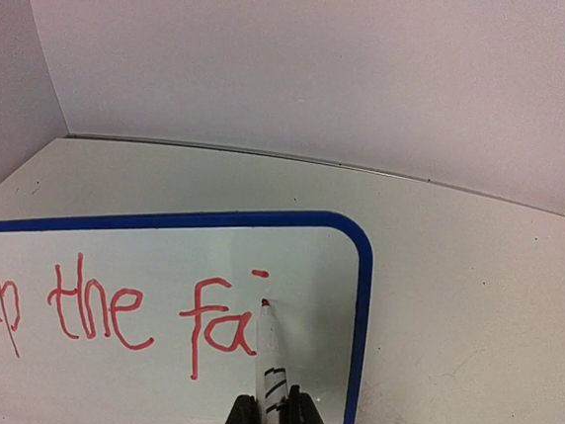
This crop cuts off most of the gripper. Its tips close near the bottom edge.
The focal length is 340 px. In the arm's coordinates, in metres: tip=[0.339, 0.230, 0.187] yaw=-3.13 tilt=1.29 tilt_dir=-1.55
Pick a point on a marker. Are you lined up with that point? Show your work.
Marker: pixel (273, 389)
Spot straight below the gripper: (278, 410)
Gap right in the image ≈ -0.001 m
Gap up in the image ≈ 0.003 m
Image right, in the arm's axes = (cos(yaw), sin(yaw)) = (cos(-3.13), sin(-3.13)) = (-1.000, -0.012)
Image up, in the arm's axes = (-sin(yaw), cos(yaw)) = (0.012, -1.000)
Move = gap right × image right + gap up × image up = -0.001 × (-1.000, -0.012) + 0.003 × (0.012, -1.000) = (0.001, -0.003) m
Goal = tip + move = (0.339, 0.230) + (0.001, -0.003) = (0.340, 0.227) m
Length of the move = √(0.001² + (-0.003)²) = 0.003 m
Lined up (within 0.02 m)? 0.003 < 0.02, so yes
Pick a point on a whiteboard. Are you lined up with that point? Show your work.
Whiteboard: pixel (108, 335)
Spot straight below the gripper: (278, 410)
Gap right in the image ≈ -0.087 m
Gap up in the image ≈ 0.048 m
Image right, in the arm's axes = (cos(yaw), sin(yaw)) = (cos(-3.13), sin(-3.13)) = (-1.000, -0.012)
Image up, in the arm's axes = (-sin(yaw), cos(yaw)) = (0.012, -1.000)
Move = gap right × image right + gap up × image up = -0.087 × (-1.000, -0.012) + 0.048 × (0.012, -1.000) = (0.088, -0.047) m
Goal = tip + move = (0.339, 0.230) + (0.088, -0.047) = (0.427, 0.183) m
Length of the move = √(0.088² + (-0.047)²) = 0.100 m
Lined up (within 0.02 m)? 0.100 ≥ 0.02, so no
